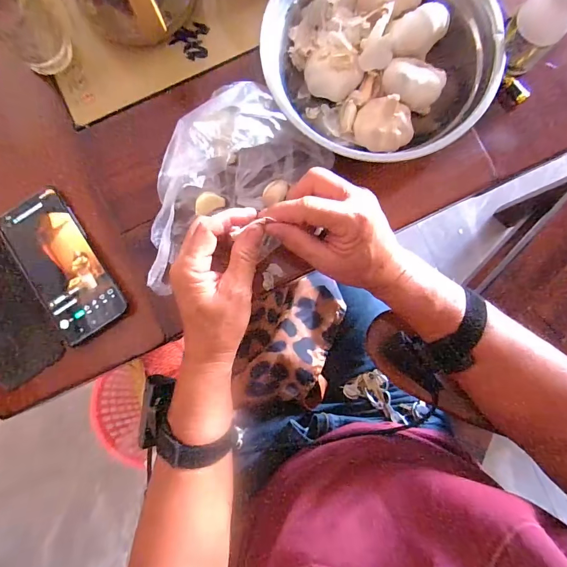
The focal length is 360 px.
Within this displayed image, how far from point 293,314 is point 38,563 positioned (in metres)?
1.207

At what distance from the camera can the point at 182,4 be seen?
0.396 meters

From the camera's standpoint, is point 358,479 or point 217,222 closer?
point 217,222

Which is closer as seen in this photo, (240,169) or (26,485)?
(240,169)

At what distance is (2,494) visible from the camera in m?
1.039

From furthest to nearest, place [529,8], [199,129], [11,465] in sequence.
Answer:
[11,465] > [529,8] > [199,129]

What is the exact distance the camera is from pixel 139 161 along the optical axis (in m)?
0.412

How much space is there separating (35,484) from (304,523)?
3.594 ft

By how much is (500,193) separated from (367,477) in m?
1.004

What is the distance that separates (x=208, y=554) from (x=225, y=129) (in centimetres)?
38.8

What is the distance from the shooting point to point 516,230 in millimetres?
888

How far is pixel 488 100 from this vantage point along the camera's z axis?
0.334 meters

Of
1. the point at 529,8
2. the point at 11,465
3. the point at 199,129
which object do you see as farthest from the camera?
the point at 11,465

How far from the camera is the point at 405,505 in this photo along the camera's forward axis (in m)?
0.320

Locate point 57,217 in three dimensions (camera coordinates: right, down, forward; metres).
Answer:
(-0.242, -0.071, 0.381)

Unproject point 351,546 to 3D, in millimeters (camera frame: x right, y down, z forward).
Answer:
(60, 231, 313)

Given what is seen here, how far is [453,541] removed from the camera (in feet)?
0.885

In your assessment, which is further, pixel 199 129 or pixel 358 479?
pixel 358 479

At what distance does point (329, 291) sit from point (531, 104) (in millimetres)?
325

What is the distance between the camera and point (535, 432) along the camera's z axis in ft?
1.107

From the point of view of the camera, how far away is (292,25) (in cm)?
37.4

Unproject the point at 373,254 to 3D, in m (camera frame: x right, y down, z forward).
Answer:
(0.080, -0.026, 0.315)

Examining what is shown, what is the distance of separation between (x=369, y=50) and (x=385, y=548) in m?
0.461
